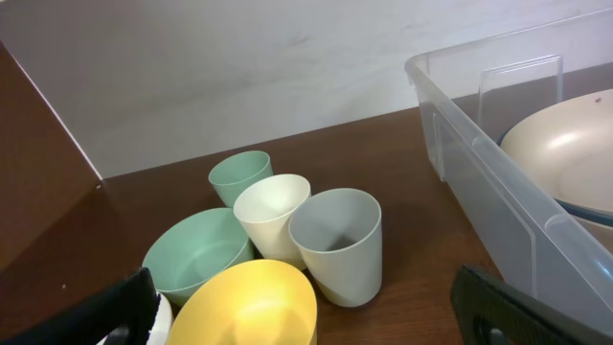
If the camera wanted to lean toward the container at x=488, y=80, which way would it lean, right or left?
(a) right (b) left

(a) right

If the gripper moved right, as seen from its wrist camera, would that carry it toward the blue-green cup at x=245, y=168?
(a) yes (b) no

(b) no

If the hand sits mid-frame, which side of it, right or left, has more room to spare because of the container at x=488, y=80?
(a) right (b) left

(b) left

